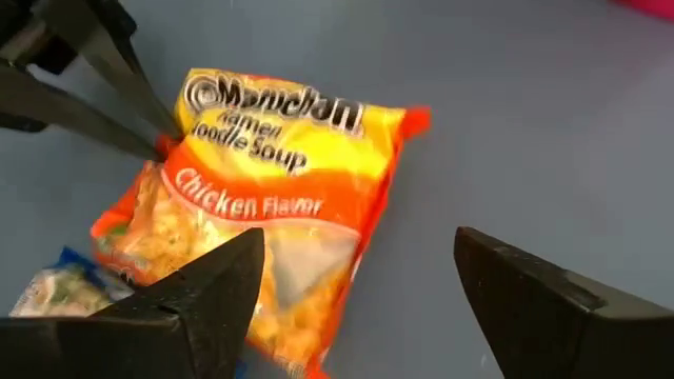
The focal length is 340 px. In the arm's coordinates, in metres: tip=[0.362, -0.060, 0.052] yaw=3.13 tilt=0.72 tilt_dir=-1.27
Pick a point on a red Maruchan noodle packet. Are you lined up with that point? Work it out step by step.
Red Maruchan noodle packet: pixel (279, 166)
Where the gripper would land if lowered vertically: (387, 264)
Offset right in the image ≈ -0.038 m
Offset up in the image ≈ 0.038 m
Image right, in the arm's axes = (cos(yaw), sin(yaw)) = (cos(3.13), sin(3.13)) = (-1.000, 0.012)
Image up, in the arm's axes = (-sin(yaw), cos(yaw)) = (-0.012, -1.000)
Move = offset right × image right + offset up × image up = -0.038 × (-1.000, 0.012) + 0.038 × (-0.012, -1.000) = (0.038, -0.038) m
New position = tip + move = (0.362, -0.060) + (0.038, -0.038) = (0.400, -0.098) m
Distance to move = √(0.038² + (-0.038)²) = 0.054 m
Lined up (within 0.02 m)? 0.054 ≥ 0.02, so no
